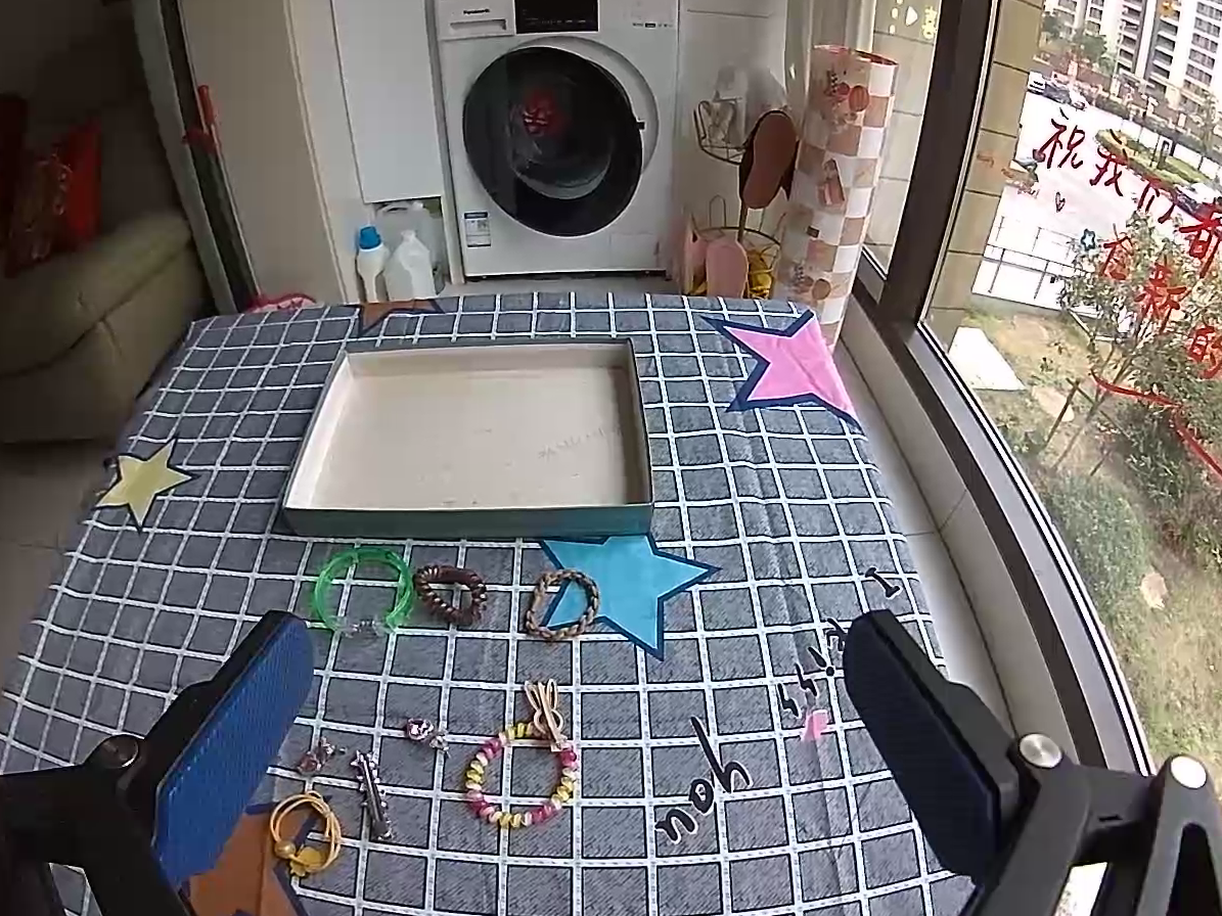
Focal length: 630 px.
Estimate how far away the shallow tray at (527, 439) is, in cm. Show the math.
True size ~ 30.4 cm
Edge pixels: (303, 443), (646, 435)
Size in the image = sqrt((646 - 303)**2 + (443 - 435)**2) = 343 px
Depth = focal length * true size / size in the image = 630 * 30.4 / 343 = 55.8 cm
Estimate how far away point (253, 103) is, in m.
1.080
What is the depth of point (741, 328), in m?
0.667
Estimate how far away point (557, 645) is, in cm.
41.0
